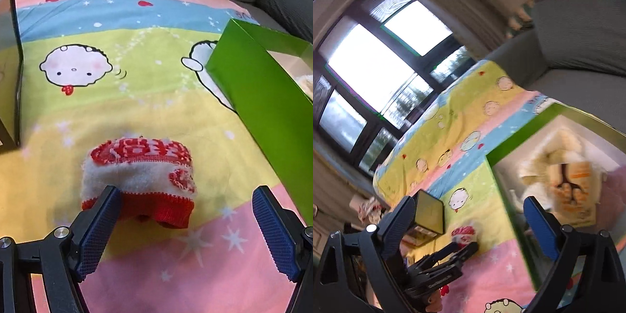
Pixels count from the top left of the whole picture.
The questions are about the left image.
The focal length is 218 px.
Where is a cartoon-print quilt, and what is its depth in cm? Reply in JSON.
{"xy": [127, 87], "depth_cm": 20.0}
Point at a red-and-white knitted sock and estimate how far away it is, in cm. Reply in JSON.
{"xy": [141, 172], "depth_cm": 11.5}
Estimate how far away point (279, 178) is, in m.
0.19
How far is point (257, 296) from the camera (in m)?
0.12
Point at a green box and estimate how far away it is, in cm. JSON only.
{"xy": [299, 133], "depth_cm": 16.5}
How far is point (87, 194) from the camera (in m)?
0.11
